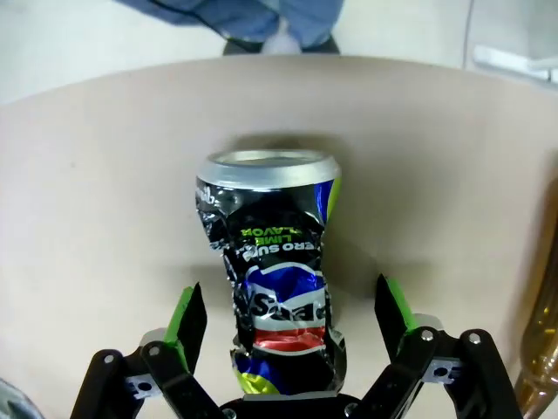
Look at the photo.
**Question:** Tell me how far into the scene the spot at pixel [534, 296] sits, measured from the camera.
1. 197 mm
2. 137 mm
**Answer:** 2

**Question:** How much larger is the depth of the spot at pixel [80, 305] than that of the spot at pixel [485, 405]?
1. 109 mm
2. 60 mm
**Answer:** 1

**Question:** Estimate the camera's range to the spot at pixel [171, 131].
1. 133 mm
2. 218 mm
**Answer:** 1

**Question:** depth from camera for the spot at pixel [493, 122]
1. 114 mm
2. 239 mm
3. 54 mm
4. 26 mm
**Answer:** 1

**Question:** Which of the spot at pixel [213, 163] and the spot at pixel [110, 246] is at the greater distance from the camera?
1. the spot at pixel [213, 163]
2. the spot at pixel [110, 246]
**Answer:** 2

